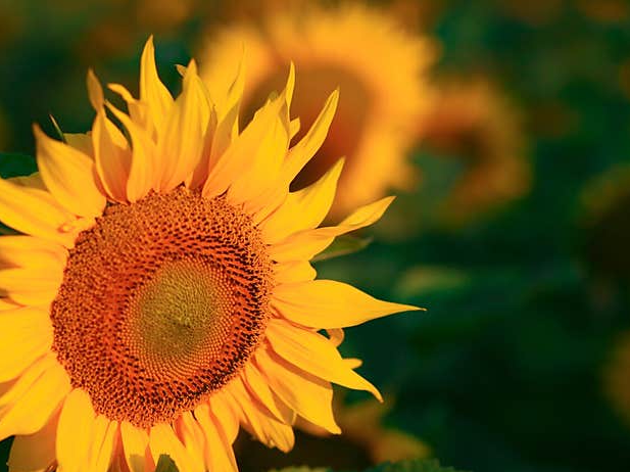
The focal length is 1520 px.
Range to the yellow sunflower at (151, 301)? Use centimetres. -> 63.2 cm
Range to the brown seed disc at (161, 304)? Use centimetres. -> 63.5 cm
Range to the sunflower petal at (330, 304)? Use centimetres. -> 63.2 cm
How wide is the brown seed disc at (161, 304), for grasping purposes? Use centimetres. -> 10.0 cm
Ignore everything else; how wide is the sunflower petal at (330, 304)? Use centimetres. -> 2.0 cm
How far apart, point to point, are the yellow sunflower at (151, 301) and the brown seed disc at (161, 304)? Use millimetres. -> 5 mm
